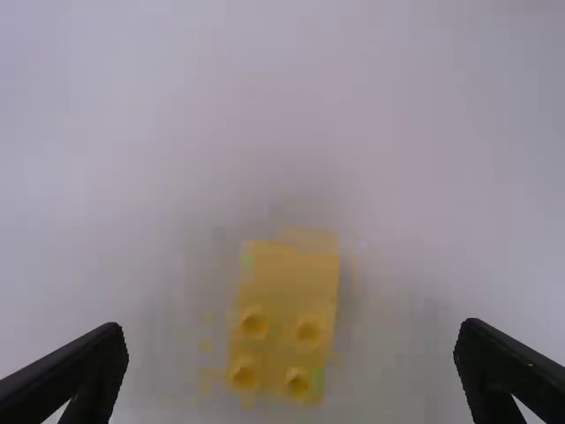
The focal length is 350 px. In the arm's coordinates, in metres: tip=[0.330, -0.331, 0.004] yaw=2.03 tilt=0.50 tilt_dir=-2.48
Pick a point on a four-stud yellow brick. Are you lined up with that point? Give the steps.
Four-stud yellow brick: pixel (287, 328)
Where the gripper would land: (296, 326)
Error right in the picture ≈ -0.004 m
Error up in the picture ≈ 0.000 m
Picture right, in the arm's axes = (cos(yaw), sin(yaw)) = (cos(2.03), sin(2.03)) = (-0.443, 0.896)
Picture up, in the arm's axes = (-sin(yaw), cos(yaw)) = (-0.896, -0.443)
Move = error right * picture right + error up * picture up = -0.004 * (-0.443, 0.896) + 0.000 * (-0.896, -0.443) = (0.002, -0.004) m
Goal = tip + move = (0.330, -0.331) + (0.002, -0.004) = (0.332, -0.335) m
Length of the move = sqrt(0.002^2 + (-0.004)^2) = 0.004 m
Lined up (within 0.02 m)? 0.004 < 0.02, so yes
